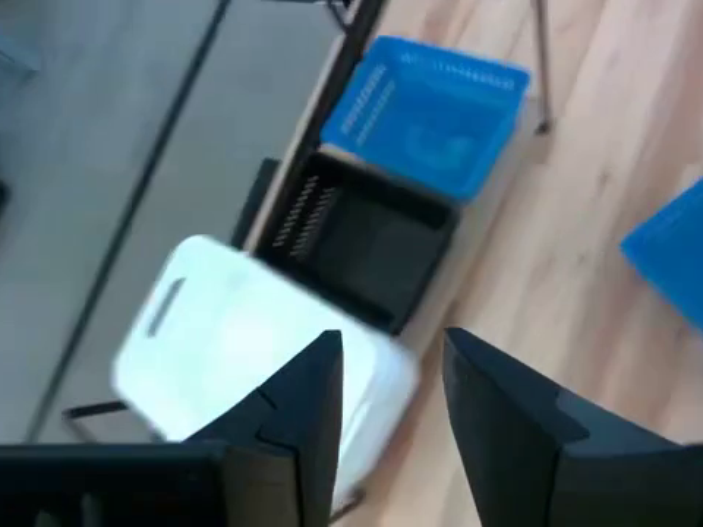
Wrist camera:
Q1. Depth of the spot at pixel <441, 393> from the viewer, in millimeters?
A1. 436

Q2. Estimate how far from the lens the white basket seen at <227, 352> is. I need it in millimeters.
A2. 374

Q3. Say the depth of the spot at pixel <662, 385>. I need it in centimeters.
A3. 37.0

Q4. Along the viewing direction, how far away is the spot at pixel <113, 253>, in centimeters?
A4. 193.7

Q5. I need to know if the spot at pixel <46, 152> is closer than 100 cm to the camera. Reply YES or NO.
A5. NO

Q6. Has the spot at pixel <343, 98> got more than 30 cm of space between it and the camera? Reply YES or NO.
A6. YES

